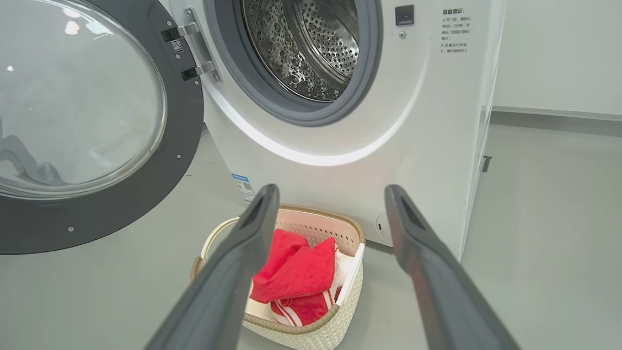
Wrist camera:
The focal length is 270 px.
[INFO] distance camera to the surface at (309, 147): 20.6 in.
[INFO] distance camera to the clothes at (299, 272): 17.4 in.
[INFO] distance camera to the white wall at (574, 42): 25.5 in.
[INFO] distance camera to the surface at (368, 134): 17.3 in.
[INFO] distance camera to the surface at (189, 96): 20.8 in.
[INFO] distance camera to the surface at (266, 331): 16.6 in.
